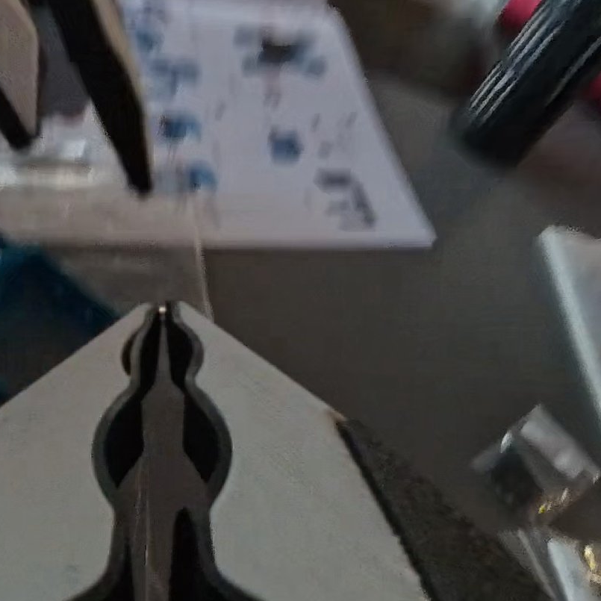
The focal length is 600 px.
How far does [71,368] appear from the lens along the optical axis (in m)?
0.102

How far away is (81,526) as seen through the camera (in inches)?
2.76

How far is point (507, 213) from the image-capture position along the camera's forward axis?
1.387 feet

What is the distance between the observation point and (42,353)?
234mm

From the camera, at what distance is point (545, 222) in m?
0.433

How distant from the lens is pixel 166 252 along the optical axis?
0.293 m

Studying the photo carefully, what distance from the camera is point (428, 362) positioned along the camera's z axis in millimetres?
320

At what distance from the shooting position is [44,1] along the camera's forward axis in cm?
19.7
